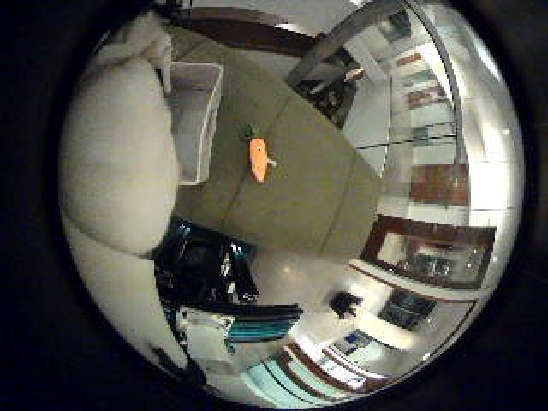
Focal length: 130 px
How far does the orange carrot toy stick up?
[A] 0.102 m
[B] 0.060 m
B
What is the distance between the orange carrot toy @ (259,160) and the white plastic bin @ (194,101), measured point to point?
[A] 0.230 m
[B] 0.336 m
B
